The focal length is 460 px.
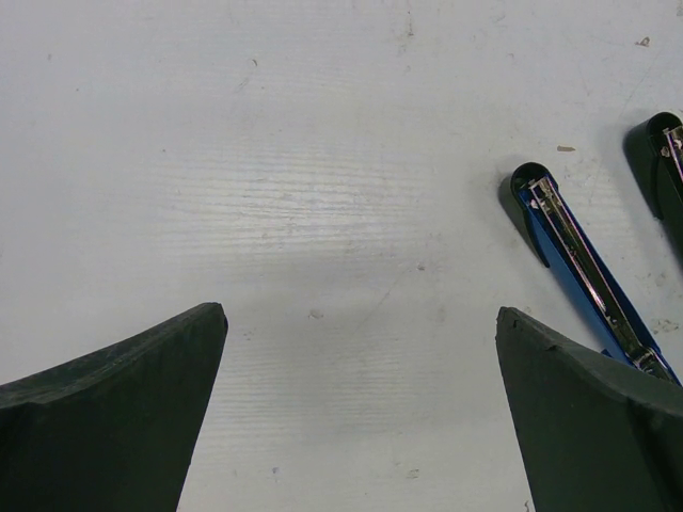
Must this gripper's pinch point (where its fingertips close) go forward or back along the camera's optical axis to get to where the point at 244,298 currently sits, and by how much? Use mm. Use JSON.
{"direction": "forward", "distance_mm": 130}

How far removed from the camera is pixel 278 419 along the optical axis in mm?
282

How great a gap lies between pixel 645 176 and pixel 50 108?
36.3cm

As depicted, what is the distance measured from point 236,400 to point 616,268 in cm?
26.0

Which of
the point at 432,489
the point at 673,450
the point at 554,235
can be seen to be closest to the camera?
the point at 673,450

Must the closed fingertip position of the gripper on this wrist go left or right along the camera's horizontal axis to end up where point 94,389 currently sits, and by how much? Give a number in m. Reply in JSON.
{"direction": "left", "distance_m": 0.050}

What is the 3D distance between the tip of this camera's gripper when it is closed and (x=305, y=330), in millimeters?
138

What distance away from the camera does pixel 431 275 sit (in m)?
0.29

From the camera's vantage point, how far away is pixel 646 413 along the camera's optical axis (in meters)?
0.06

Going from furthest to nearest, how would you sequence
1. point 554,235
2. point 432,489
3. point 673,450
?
point 432,489 → point 554,235 → point 673,450

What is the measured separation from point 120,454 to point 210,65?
23.9 centimetres

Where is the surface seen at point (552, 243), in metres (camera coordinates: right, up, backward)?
(0.127, 0.007, -0.269)

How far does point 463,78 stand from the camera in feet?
0.94

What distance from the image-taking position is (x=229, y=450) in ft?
0.92

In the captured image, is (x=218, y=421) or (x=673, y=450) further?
(x=218, y=421)

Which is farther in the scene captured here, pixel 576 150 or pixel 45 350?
pixel 576 150

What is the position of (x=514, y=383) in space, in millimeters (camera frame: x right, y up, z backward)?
(49, -36, -125)

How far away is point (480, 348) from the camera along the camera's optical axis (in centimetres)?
29.0

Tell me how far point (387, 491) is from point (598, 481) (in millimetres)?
237

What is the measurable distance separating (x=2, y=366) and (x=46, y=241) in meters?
0.07

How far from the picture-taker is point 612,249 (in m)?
0.30

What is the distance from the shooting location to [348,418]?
285mm

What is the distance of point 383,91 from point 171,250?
15.9 cm

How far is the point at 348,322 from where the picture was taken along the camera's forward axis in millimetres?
284

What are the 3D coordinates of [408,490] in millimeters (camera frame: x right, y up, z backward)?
(43, -149, -288)

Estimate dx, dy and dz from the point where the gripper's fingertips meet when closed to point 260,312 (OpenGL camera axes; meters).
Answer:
(-0.054, -0.015, -0.131)

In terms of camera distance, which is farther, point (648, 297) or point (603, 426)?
point (648, 297)
